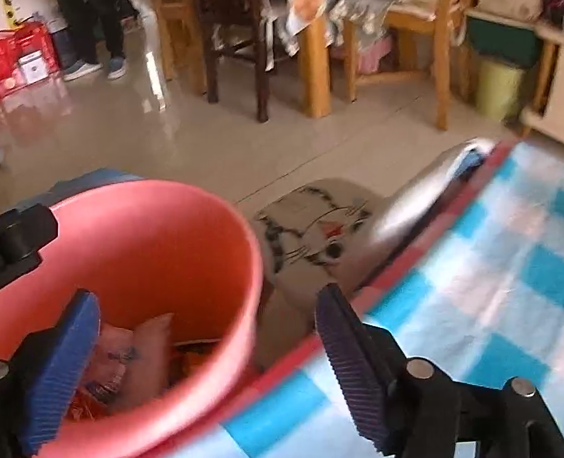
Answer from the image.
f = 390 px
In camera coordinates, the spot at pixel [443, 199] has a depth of 34.5 cm.
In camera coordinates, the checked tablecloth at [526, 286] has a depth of 26.0 cm.
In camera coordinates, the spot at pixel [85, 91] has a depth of 194.3 cm.
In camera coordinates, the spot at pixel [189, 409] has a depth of 16.8 cm.
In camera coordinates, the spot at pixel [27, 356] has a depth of 7.2 cm.
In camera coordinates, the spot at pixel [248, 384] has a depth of 22.9 cm.
